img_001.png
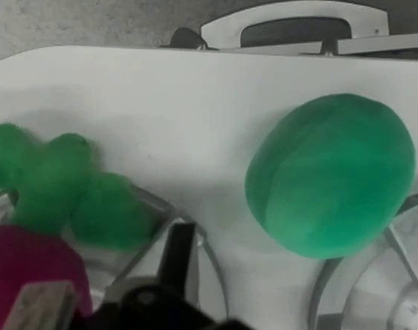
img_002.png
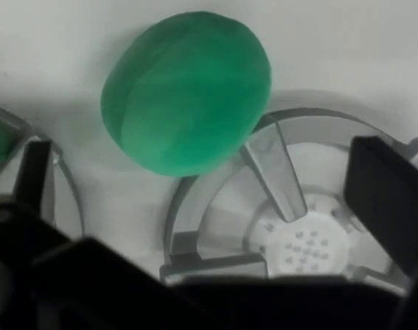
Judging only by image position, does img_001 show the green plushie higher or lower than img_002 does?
lower
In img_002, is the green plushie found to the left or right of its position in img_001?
left
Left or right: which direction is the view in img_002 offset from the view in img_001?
right
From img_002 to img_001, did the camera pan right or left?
left
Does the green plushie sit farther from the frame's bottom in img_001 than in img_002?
no
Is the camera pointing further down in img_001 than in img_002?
no
